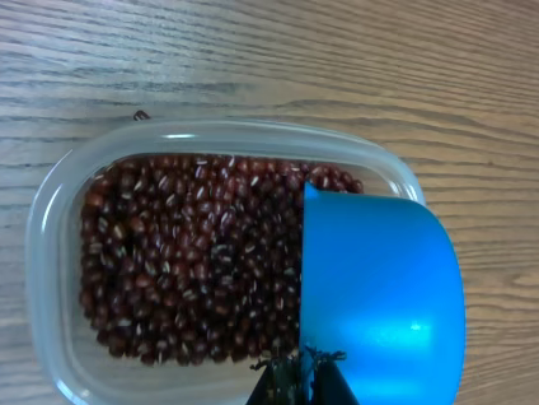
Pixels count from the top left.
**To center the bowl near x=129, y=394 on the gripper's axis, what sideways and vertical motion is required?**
Shift 7.2 cm left and 5.5 cm down.

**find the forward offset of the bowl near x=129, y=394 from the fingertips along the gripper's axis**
That'd be 4.6 cm.

